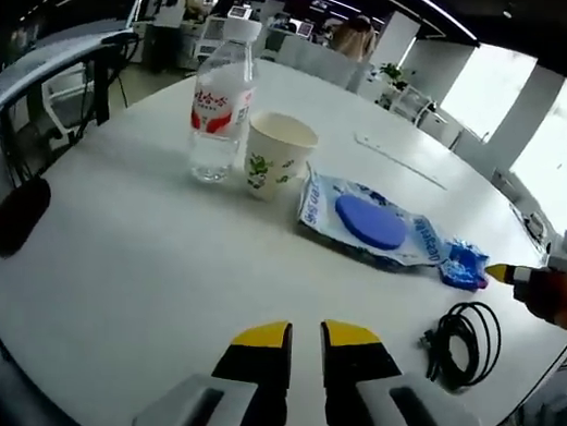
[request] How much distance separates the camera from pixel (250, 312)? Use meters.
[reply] It's 0.17 m away.
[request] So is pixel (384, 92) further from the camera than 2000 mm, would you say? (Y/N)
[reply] Y
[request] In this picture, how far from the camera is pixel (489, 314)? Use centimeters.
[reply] Pixel (489, 314) sits about 24 cm away.
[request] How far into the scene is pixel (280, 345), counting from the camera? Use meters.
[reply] I'd say 0.08 m.
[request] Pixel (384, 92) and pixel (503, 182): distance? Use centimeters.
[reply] Best guess: 214 cm.
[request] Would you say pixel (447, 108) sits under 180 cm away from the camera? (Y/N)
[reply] N
